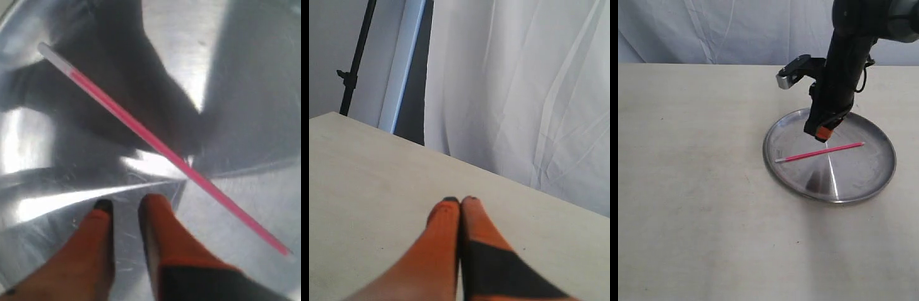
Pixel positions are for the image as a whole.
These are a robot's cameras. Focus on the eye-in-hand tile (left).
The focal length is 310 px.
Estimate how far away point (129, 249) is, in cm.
20.0
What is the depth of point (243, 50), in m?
0.16
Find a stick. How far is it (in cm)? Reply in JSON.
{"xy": [158, 142], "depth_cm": 18.0}
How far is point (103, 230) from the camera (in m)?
0.09
